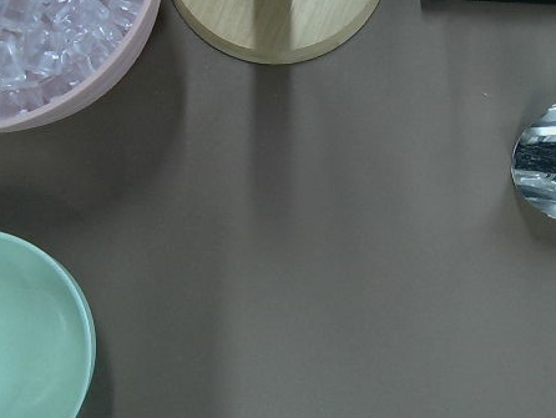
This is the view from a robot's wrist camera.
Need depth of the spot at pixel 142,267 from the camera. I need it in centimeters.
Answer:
approx. 37.2 centimeters
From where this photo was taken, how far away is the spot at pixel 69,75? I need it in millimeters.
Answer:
approx. 309 millimeters
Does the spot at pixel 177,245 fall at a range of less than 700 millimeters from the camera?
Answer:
yes
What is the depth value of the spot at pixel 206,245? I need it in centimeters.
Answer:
approx. 37.2 centimeters
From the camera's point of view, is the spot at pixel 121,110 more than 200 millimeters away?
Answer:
yes
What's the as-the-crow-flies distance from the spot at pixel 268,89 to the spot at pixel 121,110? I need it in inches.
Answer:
approx. 3.9 inches
